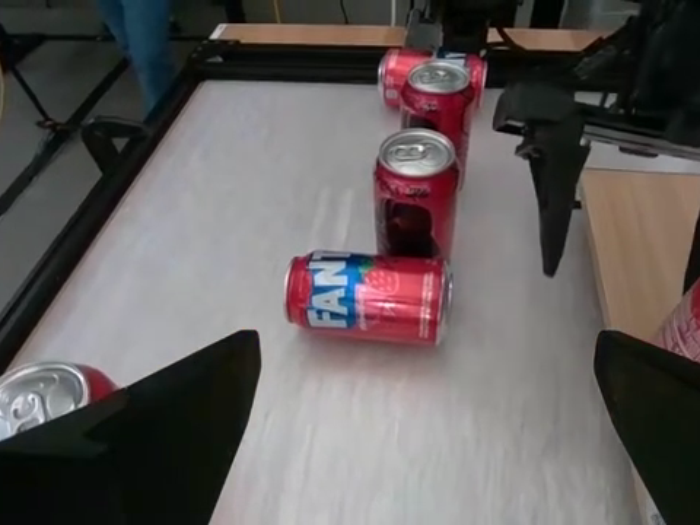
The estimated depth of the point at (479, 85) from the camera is 525 mm.
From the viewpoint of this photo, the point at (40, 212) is 1761 mm away.
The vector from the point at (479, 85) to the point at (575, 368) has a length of 333 mm.
